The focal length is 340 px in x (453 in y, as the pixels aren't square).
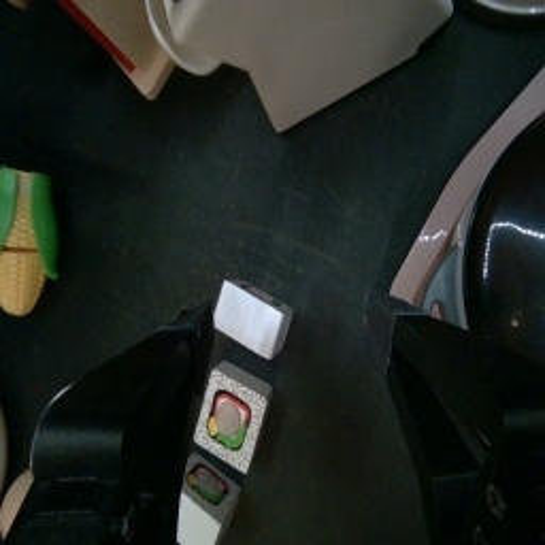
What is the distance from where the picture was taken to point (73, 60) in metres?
0.27

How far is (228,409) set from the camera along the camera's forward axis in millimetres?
206

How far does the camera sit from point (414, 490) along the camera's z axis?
7.92 inches

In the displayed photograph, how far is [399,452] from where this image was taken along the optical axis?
0.20 metres

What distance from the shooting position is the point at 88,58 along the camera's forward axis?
269mm

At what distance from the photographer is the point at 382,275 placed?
0.21m

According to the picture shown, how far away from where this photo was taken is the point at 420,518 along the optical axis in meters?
0.20

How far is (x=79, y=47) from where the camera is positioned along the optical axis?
27.1cm

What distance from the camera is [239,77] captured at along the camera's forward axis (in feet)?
0.77
